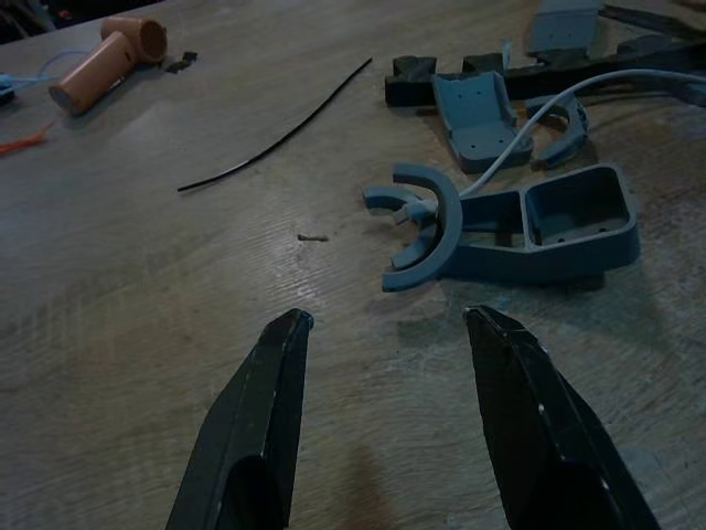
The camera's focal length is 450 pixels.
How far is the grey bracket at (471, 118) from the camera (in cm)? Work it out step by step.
Physical size ~ 4.1 cm
Endpoints: (447, 127), (510, 105)
Size in pixels = sqrt((510 - 447)**2 + (127 - 105)**2) = 67 px
Depth = focal length * physical size / size in pixels = 450 * 4.1 / 67 = 27.5 cm
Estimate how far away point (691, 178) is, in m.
0.238
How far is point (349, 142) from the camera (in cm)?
29.6
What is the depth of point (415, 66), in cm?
30.7
